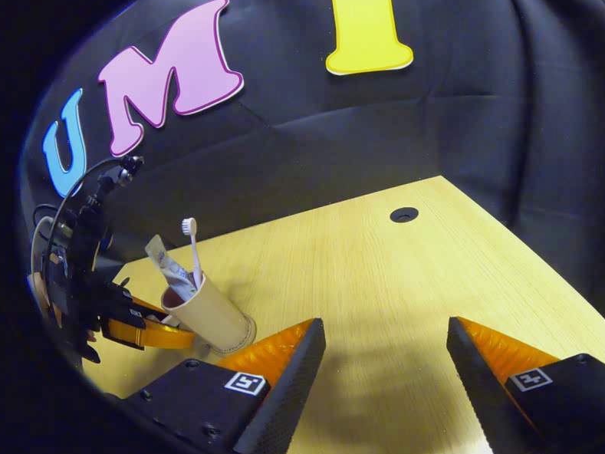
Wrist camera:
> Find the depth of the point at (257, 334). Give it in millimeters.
approximately 301 millimeters
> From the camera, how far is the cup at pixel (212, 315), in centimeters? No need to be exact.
approximately 28 centimeters
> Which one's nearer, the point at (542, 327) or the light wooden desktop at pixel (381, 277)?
the point at (542, 327)
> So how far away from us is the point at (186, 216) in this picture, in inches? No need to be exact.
approximately 24 inches
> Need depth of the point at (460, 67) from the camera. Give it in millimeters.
approximately 337 millimeters
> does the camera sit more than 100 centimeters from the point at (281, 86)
nope
